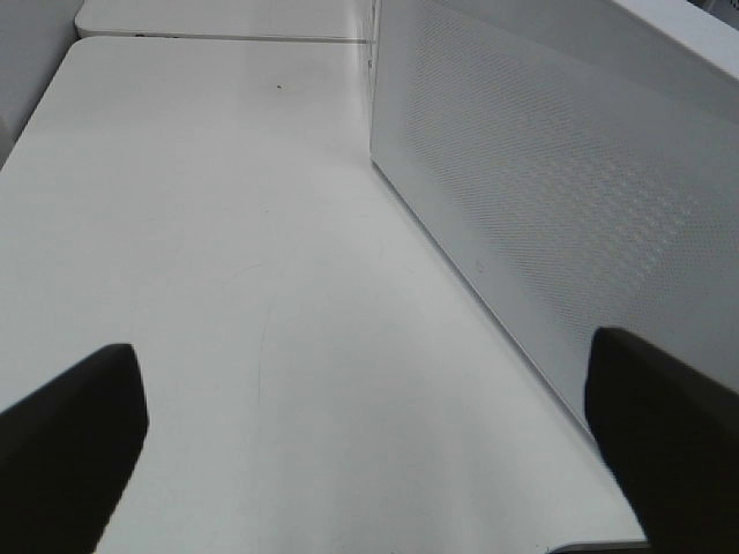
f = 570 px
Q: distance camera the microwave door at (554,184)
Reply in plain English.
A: Looks like 32.3 cm.
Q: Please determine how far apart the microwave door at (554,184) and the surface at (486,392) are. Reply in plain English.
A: Best guess: 15.1 cm.
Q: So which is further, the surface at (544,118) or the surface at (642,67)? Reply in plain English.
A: I'd go with the surface at (544,118).
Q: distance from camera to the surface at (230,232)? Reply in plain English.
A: Approximately 47.6 cm.
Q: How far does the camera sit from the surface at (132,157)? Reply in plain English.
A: Looks like 53.5 cm.
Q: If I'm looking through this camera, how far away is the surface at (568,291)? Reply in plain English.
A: Roughly 34.2 cm.
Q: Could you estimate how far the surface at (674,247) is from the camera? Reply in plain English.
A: Estimated at 26.4 cm.
